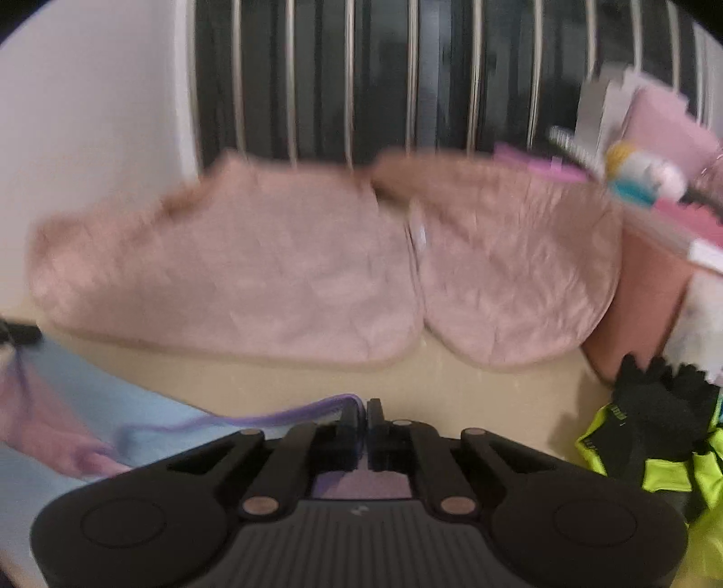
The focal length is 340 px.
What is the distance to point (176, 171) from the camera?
2.631 ft

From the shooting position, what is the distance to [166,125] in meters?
0.69

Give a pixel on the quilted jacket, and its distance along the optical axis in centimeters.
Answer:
[270,271], 38.7 centimeters

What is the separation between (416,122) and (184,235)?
521 mm

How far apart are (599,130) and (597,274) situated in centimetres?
38.9

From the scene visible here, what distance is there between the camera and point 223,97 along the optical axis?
2.144 feet

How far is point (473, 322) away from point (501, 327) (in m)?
0.03

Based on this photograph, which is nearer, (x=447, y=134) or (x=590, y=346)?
(x=590, y=346)

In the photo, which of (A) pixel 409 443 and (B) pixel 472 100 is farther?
(B) pixel 472 100

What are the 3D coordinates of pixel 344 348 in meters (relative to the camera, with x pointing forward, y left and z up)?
(0.274, 0.014, -0.016)

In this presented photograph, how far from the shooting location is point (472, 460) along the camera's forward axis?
0.255 ft

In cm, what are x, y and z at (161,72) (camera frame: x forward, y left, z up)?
(59.4, 55.1, 70.5)

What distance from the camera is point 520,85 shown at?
1.721ft

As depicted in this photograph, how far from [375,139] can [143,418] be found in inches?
27.52

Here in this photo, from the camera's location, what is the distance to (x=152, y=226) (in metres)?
0.52

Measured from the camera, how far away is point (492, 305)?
1.065 ft

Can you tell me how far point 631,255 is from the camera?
0.20 meters

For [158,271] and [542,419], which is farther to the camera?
[158,271]
